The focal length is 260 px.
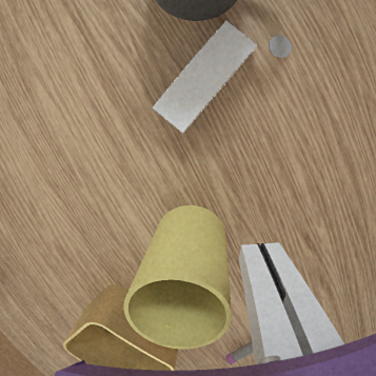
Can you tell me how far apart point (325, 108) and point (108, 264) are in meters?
0.27

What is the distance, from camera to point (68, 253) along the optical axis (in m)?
0.28

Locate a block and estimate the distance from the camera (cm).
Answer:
(204, 76), 18.6 cm

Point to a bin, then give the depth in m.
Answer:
(110,346), 0.294 m

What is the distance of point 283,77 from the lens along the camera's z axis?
201mm

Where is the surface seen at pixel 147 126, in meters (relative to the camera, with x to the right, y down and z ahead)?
(-0.036, -0.054, 0.225)

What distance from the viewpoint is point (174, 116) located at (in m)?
0.20

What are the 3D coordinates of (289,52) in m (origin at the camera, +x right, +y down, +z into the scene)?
(0.088, -0.114, 0.192)

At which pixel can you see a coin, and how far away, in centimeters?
(280, 47), 19.1 centimeters

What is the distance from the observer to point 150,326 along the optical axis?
0.17 m

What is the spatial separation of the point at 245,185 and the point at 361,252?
16.1 cm

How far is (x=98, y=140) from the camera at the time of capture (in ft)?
0.76

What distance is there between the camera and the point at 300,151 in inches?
8.61

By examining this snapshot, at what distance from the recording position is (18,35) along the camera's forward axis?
0.669 ft

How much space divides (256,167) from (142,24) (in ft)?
0.53

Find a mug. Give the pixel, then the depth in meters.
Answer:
(179, 301), 0.206 meters

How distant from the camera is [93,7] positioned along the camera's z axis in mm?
193
